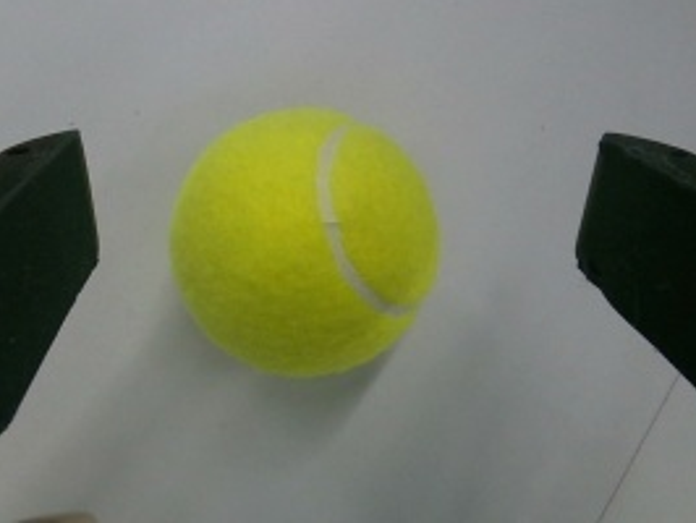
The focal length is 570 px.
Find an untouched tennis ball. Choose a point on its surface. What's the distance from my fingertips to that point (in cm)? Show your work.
Where the fingertips would meet: at (326, 185), depth ≈ 10.8 cm
Untouched tennis ball: at (307, 241), depth ≈ 11.2 cm
Forward = object depth − fingertip depth = 11.2 − 10.8 = 0.4 cm
Right of the fingertips ≈ -0.3 cm
Down from the fingertips ≈ 1.1 cm
Distance = √(forward² + right² + down²) = √(0.4² + (-0.3)² + 1.1²) = 1.2 cm
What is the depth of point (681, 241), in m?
0.076
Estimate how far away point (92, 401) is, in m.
0.155
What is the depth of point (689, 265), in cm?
7.5
